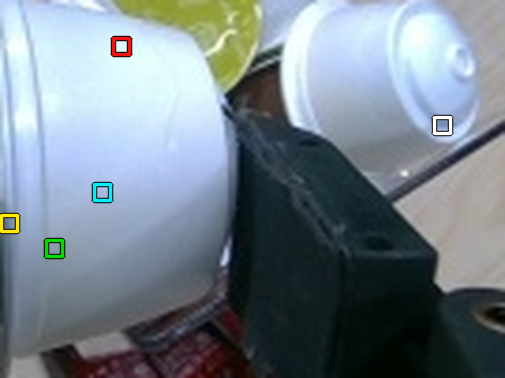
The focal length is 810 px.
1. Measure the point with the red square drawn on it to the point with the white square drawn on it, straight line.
4.9 in
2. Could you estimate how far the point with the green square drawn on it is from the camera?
3.6 in
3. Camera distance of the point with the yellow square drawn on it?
3.5 in
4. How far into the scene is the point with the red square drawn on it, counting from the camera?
4.1 in
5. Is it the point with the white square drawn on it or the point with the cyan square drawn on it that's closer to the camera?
the point with the cyan square drawn on it
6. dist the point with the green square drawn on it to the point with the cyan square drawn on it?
0.3 in
